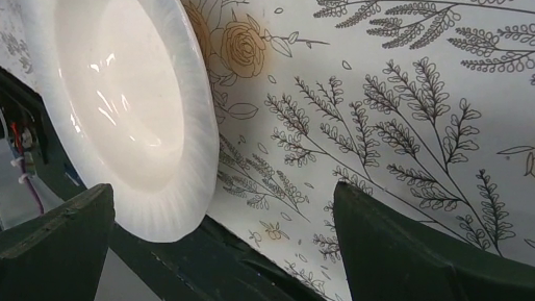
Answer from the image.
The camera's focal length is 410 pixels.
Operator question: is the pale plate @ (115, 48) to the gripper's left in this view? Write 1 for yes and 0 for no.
1
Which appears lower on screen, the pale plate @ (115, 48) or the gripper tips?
the gripper tips
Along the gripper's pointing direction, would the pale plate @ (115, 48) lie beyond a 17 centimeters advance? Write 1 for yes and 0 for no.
0
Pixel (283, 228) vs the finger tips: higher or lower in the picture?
lower
